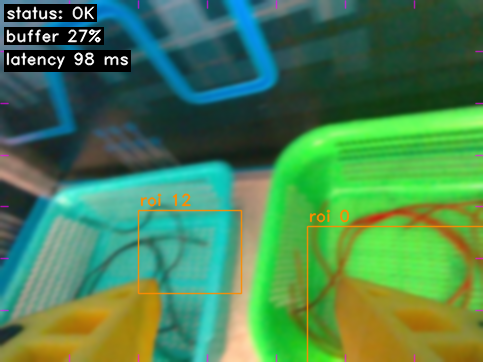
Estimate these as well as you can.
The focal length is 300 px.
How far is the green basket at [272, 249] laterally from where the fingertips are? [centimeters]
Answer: 2.9 cm to the right
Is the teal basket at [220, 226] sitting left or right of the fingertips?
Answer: left
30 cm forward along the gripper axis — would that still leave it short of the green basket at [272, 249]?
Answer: no
